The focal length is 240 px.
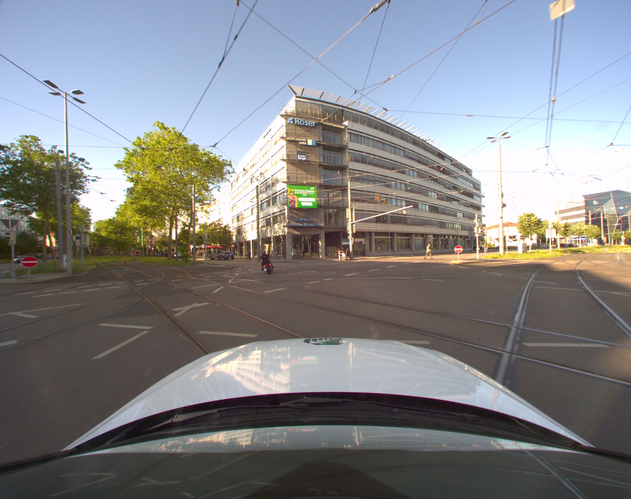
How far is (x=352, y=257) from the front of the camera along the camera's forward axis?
3506cm

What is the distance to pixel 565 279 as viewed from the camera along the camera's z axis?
30.9 ft

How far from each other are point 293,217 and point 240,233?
91.7 ft

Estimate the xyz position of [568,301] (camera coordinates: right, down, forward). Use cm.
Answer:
(615, 130, 584)

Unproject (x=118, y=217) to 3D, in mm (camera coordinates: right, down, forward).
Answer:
(-46195, -6853, 54161)

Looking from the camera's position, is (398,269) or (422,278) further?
(398,269)

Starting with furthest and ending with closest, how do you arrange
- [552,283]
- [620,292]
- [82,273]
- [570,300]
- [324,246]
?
[324,246], [82,273], [552,283], [620,292], [570,300]

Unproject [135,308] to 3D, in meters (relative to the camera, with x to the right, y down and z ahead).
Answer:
(-4.90, 1.57, 6.27)

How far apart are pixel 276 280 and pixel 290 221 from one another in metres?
25.0

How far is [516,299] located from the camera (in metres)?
6.29

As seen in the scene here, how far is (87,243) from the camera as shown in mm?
23636

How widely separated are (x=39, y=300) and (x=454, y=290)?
13.2 meters

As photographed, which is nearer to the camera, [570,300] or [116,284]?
[570,300]

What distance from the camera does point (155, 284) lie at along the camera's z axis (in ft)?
35.2

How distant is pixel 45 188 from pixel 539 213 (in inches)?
2312

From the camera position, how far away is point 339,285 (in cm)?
936

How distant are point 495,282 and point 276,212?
34.4m

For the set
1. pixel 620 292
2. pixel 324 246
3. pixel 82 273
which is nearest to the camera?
pixel 620 292

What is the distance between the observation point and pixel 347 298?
6918 millimetres

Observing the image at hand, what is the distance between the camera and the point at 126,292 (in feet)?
29.5

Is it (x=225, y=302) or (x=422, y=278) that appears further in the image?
(x=422, y=278)

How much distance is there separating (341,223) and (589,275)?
102 feet

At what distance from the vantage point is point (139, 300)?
7.29 meters
